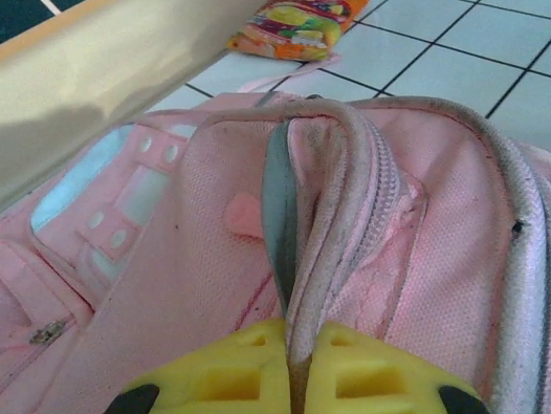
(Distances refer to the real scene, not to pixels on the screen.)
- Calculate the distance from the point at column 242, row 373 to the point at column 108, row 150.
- 28.7 cm
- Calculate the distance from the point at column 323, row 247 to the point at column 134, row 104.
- 44.2 cm
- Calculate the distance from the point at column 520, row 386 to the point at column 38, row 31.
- 44.5 cm
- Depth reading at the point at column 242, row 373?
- 7.2 cm
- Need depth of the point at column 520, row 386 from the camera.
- 7.8 cm
